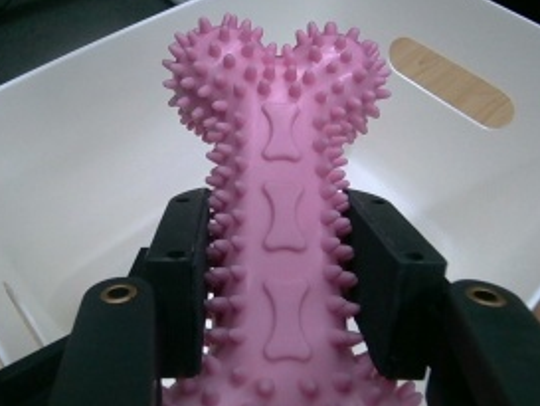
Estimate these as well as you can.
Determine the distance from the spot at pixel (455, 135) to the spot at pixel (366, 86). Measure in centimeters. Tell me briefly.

Close to 20.1 cm.

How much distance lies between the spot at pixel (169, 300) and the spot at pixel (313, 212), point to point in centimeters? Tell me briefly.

3.2 cm

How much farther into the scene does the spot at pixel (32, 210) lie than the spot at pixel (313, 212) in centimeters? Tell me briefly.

My estimate is 11.5 cm.

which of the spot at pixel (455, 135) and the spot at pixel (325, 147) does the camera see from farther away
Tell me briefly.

I think the spot at pixel (455, 135).

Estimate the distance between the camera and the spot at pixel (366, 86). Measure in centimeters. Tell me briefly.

It's 9.6 cm away.

